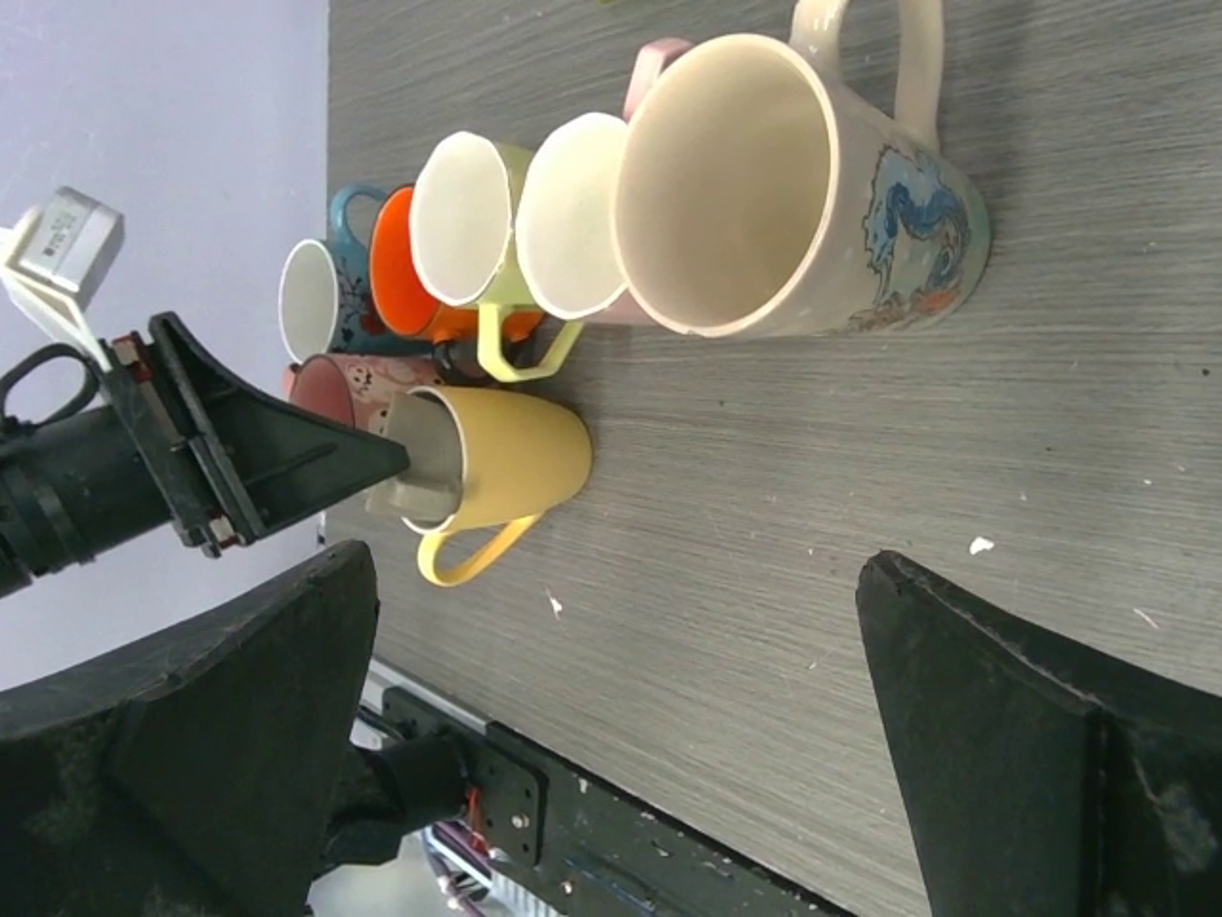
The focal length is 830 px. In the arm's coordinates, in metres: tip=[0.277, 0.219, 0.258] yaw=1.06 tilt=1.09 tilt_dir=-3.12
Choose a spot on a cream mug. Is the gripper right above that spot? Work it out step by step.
Cream mug: pixel (858, 249)
Spot straight below the gripper: (1053, 510)
Error right in the image ≈ -0.020 m
Error up in the image ≈ 0.084 m
Image right, in the arm's axes = (cos(yaw), sin(yaw)) = (cos(1.06), sin(1.06)) = (0.489, 0.872)
Image up, in the arm's axes = (-sin(yaw), cos(yaw)) = (-0.872, 0.489)
Move = error right · image right + error up · image up = -0.020 · (0.489, 0.872) + 0.084 · (-0.872, 0.489) = (-0.083, 0.024) m
New position = tip + move = (0.277, 0.219) + (-0.083, 0.024) = (0.194, 0.243) m
Length of the move = √((-0.083)² + 0.024²) = 0.086 m
Lined up (within 0.02 m)? 0.086 ≥ 0.02, so no
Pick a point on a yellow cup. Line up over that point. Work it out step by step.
Yellow cup: pixel (526, 440)
Spot straight below the gripper: (1053, 510)
Error right in the image ≈ -0.254 m
Error up in the image ≈ 0.031 m
Image right, in the arm's axes = (cos(yaw), sin(yaw)) = (cos(1.06), sin(1.06)) = (0.489, 0.872)
Image up, in the arm's axes = (-sin(yaw), cos(yaw)) = (-0.872, 0.489)
Move = error right · image right + error up · image up = -0.254 · (0.489, 0.872) + 0.031 · (-0.872, 0.489) = (-0.151, -0.206) m
New position = tip + move = (0.277, 0.219) + (-0.151, -0.206) = (0.126, 0.013) m
Length of the move = √((-0.151)² + (-0.206)²) = 0.255 m
Already lined up (within 0.02 m)? 0.255 ≥ 0.02, so no
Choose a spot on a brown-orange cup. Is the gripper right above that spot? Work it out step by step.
Brown-orange cup: pixel (419, 316)
Spot straight below the gripper: (1053, 510)
Error right in the image ≈ -0.324 m
Error up in the image ≈ 0.105 m
Image right, in the arm's axes = (cos(yaw), sin(yaw)) = (cos(1.06), sin(1.06)) = (0.489, 0.872)
Image up, in the arm's axes = (-sin(yaw), cos(yaw)) = (-0.872, 0.489)
Move = error right · image right + error up · image up = -0.324 · (0.489, 0.872) + 0.105 · (-0.872, 0.489) = (-0.250, -0.231) m
New position = tip + move = (0.277, 0.219) + (-0.250, -0.231) = (0.027, -0.012) m
Length of the move = √((-0.250)² + (-0.231)²) = 0.340 m
Lined up (within 0.02 m)? 0.340 ≥ 0.02, so no
